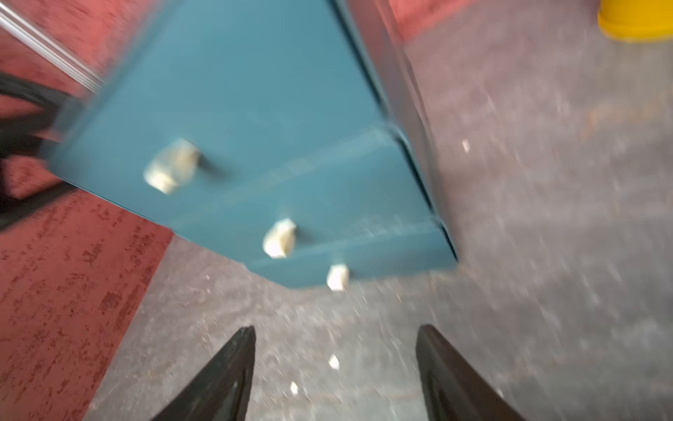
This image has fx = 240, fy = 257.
Q1. Need depth of the spot at pixel (401,15) from the camera. A rough figure will do.
A1. Approximately 0.43 metres.

Q2. The spot at pixel (319,238) or the spot at pixel (106,392): which one is farther away from the camera?
A2. The spot at pixel (106,392).

Q3. How much distance separates the camera from the spot at pixel (450,315)? A rough figure will do.
A3. Approximately 0.18 metres.

Q4. Can you tell me whether the spot at pixel (134,172) or the spot at pixel (335,265) is closer to the camera?
A4. The spot at pixel (134,172).

Q5. What's the as-the-crow-flies distance from the spot at pixel (134,172) to the spot at pixel (355,359)? A rough figure will do.
A5. Approximately 0.21 metres.

